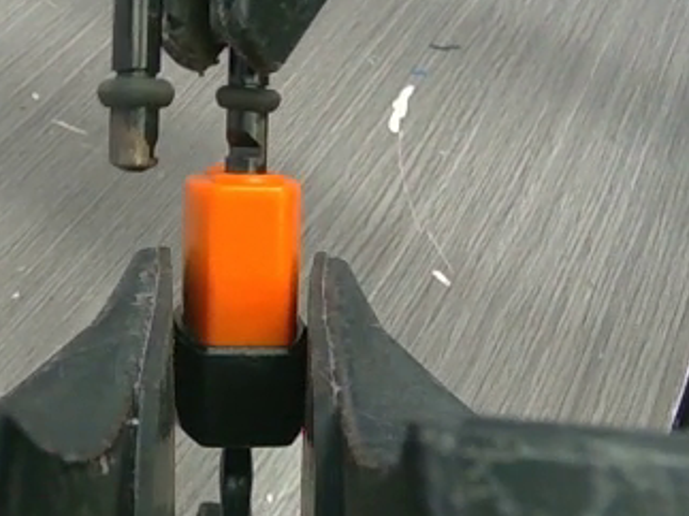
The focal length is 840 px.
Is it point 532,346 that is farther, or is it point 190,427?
point 532,346

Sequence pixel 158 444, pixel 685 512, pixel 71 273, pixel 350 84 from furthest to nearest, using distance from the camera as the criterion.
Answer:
1. pixel 350 84
2. pixel 71 273
3. pixel 158 444
4. pixel 685 512

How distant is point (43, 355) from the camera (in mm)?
294

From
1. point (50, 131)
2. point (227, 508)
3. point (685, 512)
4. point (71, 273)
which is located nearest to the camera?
point (685, 512)

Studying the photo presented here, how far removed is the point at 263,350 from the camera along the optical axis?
12.8 cm

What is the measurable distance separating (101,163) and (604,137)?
228 millimetres

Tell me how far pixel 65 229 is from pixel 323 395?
0.248m

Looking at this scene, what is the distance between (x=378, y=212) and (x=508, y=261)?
0.183ft

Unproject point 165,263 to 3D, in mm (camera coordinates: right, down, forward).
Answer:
(-29, 1, 134)

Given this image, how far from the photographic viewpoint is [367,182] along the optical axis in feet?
1.183

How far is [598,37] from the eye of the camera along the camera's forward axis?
43.6cm

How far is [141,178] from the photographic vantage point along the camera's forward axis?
1.128 feet

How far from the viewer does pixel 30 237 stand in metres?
0.320

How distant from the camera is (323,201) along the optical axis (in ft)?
1.152

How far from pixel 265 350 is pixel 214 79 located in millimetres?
273

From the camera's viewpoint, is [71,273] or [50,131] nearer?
[71,273]

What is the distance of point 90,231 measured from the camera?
1.067 feet

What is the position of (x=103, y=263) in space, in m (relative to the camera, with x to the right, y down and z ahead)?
(-0.094, 0.002, 0.318)

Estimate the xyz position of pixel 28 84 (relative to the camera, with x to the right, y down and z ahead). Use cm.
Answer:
(-14.4, -7.9, 36.3)

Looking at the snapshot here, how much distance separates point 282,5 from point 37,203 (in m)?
0.240

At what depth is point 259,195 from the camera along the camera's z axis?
0.415 ft

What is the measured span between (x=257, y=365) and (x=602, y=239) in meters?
0.265

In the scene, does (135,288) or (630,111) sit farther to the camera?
(630,111)
